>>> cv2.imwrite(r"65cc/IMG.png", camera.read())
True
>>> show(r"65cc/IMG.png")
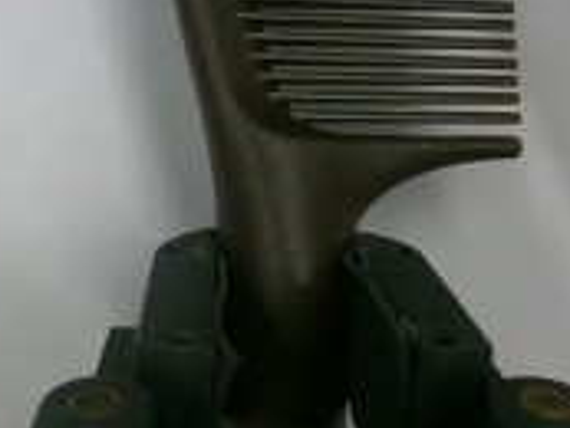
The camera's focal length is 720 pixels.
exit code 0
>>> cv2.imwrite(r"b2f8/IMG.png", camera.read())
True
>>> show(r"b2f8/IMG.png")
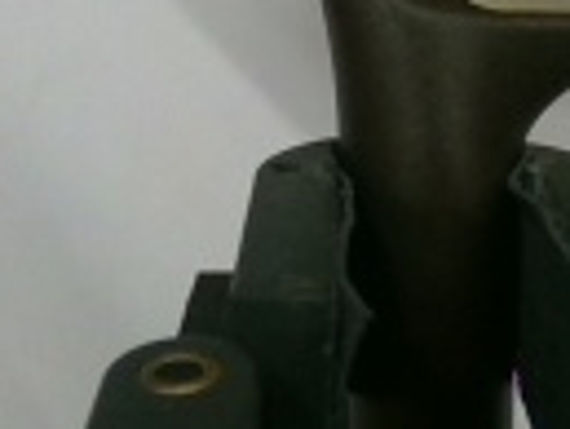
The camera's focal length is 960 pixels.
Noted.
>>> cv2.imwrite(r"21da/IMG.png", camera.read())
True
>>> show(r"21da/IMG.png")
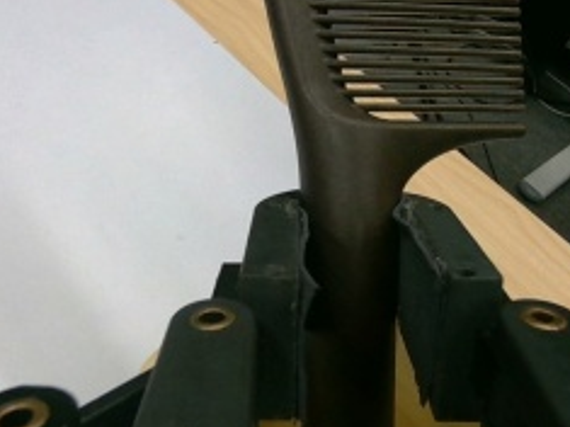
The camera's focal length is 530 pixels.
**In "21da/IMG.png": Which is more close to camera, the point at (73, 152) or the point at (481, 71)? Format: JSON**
{"answer": "point at (481, 71)"}

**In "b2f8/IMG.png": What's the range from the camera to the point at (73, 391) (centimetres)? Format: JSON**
{"answer_cm": 20.3}

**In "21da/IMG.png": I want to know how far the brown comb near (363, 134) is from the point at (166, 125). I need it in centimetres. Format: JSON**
{"answer_cm": 23.3}

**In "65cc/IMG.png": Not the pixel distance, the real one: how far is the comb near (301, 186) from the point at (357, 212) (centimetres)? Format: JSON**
{"answer_cm": 0.8}

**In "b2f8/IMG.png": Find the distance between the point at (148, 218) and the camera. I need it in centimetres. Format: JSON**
{"answer_cm": 22.2}

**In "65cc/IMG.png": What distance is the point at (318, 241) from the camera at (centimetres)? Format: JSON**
{"answer_cm": 8.5}

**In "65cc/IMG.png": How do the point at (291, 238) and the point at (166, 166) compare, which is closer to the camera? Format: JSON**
{"answer": "point at (291, 238)"}

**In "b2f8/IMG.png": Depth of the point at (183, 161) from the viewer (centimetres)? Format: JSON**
{"answer_cm": 23.0}

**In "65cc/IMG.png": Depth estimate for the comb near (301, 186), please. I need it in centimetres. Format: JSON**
{"answer_cm": 8.4}

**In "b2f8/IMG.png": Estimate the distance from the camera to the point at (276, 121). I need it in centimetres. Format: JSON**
{"answer_cm": 23.6}

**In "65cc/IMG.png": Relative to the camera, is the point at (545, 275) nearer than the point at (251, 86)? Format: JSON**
{"answer": false}

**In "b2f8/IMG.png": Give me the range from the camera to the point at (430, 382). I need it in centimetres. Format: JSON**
{"answer_cm": 8.2}

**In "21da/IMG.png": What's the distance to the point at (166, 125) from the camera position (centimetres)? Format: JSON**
{"answer_cm": 29.9}

